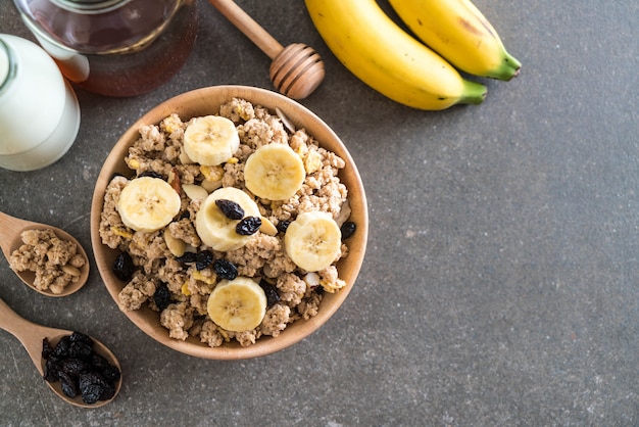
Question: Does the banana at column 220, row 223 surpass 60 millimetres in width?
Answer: No.

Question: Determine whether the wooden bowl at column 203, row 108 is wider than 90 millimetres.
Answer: Yes.

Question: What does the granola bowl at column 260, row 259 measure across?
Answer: 150 millimetres.

